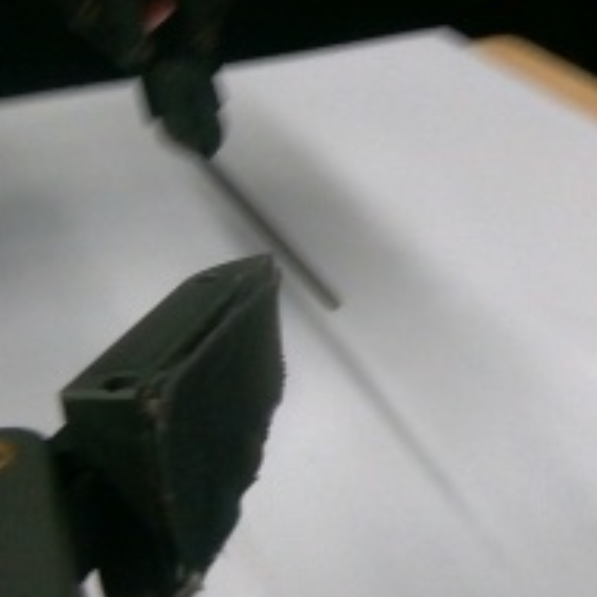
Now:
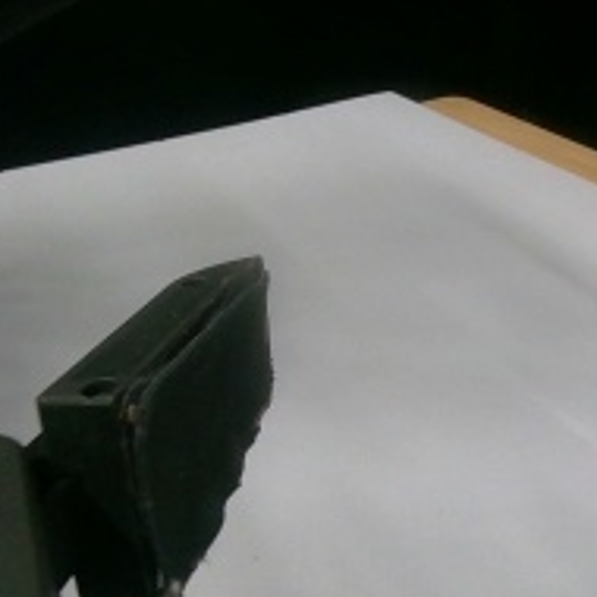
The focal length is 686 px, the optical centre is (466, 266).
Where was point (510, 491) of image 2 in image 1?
[533, 424]
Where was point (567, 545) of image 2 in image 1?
[579, 473]
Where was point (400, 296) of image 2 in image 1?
[442, 241]
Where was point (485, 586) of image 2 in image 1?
[507, 500]
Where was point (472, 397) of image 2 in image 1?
[504, 338]
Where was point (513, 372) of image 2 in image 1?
[542, 318]
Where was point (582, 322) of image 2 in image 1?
out of view
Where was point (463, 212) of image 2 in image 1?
[504, 162]
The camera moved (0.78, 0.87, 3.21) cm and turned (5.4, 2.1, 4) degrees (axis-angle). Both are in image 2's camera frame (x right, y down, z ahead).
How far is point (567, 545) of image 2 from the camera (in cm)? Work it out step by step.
Match in image 1: (579, 473)
Lens distortion: small
Without the rotation = (579, 473) rotated by (-5.4, -2.1, -4) degrees = (573, 536)
Disparity in y = 536 - 545 = -9 px, too small to triangulate
Estimated depth ≈ 27.0 cm
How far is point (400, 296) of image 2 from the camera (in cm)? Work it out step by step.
Match in image 1: (442, 241)
Lens distortion: small
Without the rotation = (442, 241) rotated by (-5.4, -2.1, -4) degrees = (417, 308)
Disparity in x = 417 - 400 = 17 px
Pixels from centre = 417 - 466 = -49 px
Depth = (focal length * move right - pixels from centre * move ahead) / disparity = (686 * 0.78 - (-49) * 3.21) / 17 = (535.08 - (-157.29)) / 17 = 692.37 / 17 = 40.7 cm
